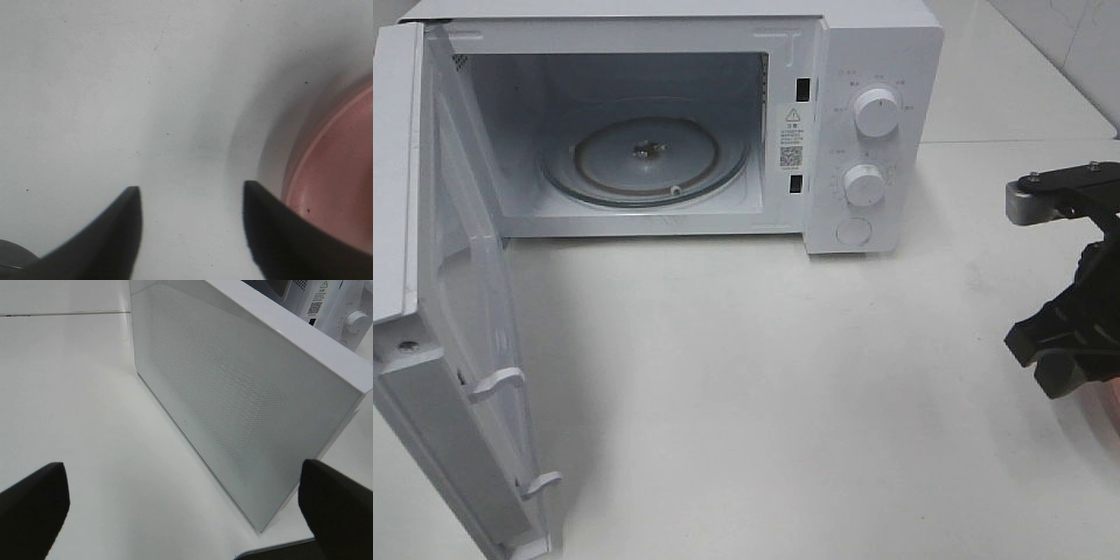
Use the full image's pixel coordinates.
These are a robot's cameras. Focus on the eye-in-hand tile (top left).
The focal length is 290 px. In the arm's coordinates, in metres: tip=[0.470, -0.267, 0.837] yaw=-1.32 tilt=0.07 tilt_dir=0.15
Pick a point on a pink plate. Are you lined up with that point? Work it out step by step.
Pink plate: pixel (338, 175)
Spot straight below the gripper: (183, 142)
Error right in the picture ≈ 0.107 m
Error up in the picture ≈ -0.022 m
Picture right, in the arm's axes = (cos(yaw), sin(yaw)) = (cos(-1.32), sin(-1.32)) = (0.248, -0.969)
Picture up, in the arm's axes = (-sin(yaw), cos(yaw)) = (0.969, 0.248)
Move = error right × picture right + error up × picture up = 0.107 × (0.248, -0.969) + (-0.022) × (0.969, 0.248) = (0.005, -0.109) m
New position = tip + move = (0.470, -0.267) + (0.005, -0.109) = (0.475, -0.376) m
Length of the move = √(0.005² + (-0.109)²) = 0.109 m
Lined up (within 0.02 m)? 0.109 ≥ 0.02, so no
